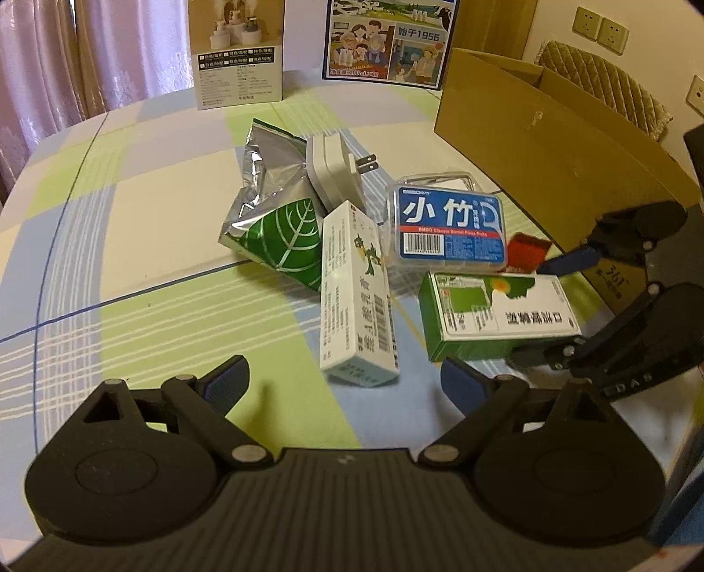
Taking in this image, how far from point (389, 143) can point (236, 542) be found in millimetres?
404

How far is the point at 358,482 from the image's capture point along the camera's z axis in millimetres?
52

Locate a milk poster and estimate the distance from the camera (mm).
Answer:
(387,39), 455 mm

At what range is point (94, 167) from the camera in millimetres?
310

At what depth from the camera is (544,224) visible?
29.9 centimetres

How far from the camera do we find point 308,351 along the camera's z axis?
20.4cm

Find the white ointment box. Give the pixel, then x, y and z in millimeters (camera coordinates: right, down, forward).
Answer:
[356,299], at (6, 11, 182)

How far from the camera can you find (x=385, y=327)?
188mm

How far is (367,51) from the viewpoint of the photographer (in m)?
0.472

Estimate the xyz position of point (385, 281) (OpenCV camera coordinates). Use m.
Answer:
(0.026, 0.001, 0.216)

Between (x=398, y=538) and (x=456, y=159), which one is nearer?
(x=398, y=538)

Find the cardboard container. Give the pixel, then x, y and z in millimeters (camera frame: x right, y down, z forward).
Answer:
[549,145], at (197, -131, 255)

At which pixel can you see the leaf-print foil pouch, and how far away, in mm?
(273, 219), 211 mm

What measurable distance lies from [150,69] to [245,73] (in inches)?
39.60

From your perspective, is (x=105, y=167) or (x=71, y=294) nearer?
(x=71, y=294)

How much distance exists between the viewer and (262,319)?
215 mm

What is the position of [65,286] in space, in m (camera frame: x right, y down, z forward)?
(-0.242, 0.005, 0.206)

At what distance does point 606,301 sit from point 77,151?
692 millimetres

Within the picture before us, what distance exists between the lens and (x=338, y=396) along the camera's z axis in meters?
0.186

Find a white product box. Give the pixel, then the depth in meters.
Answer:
(237,53), 0.355 meters

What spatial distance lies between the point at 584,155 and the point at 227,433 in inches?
12.71

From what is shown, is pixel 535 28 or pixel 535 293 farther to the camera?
pixel 535 28
